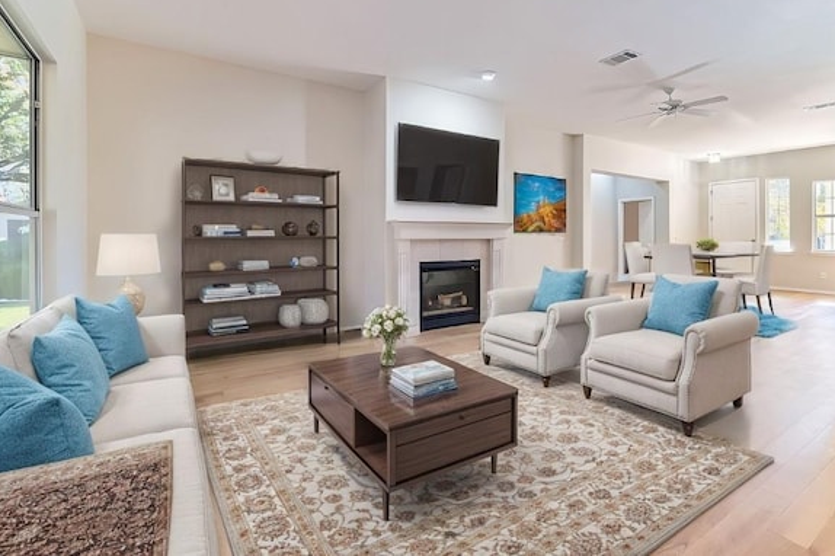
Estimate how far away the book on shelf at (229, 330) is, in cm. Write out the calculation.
Opposite edges: (208, 331), (249, 329)
Real size: about 37.9 cm
Apparent size = sqrt((249 - 208)^2 + (331 - 329)^2) = 41 px
Focal length: about 450 px
Distance from the camera = focal length * real size / apparent size = 450 * 37.9 / 41 = 416.0 cm
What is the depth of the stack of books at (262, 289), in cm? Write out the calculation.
Opposite edges: (248, 288), (280, 288)
Real size: about 31.0 cm
Apparent size = 280 - 248 = 32 px
Distance from the camera = focal length * real size / apparent size = 450 * 31.0 / 32 = 435.9 cm
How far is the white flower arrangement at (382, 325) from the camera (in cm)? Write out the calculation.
Opposite edges: (363, 323), (409, 322)
Real size: about 25.0 cm
Apparent size = sqrt((409 - 363)^2 + (323 - 322)^2) = 46 px
Distance from the camera = focal length * real size / apparent size = 450 * 25.0 / 46 = 244.6 cm
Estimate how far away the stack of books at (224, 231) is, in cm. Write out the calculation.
Opposite edges: (200, 231), (242, 231)
Real size: about 38.3 cm
Apparent size = 242 - 200 = 42 px
Distance from the camera = focal length * real size / apparent size = 450 * 38.3 / 42 = 410.4 cm
